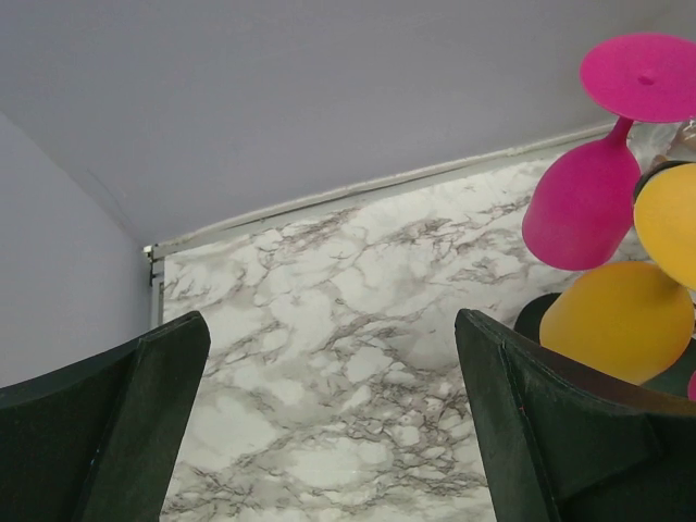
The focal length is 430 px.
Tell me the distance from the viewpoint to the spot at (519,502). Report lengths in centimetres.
9.7
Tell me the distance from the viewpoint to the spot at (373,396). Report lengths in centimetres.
50.5
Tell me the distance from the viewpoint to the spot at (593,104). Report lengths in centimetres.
65.3
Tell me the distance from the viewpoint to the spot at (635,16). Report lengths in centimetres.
54.6
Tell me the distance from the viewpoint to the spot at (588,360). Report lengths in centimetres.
28.8
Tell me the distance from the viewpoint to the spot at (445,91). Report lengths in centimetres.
58.0
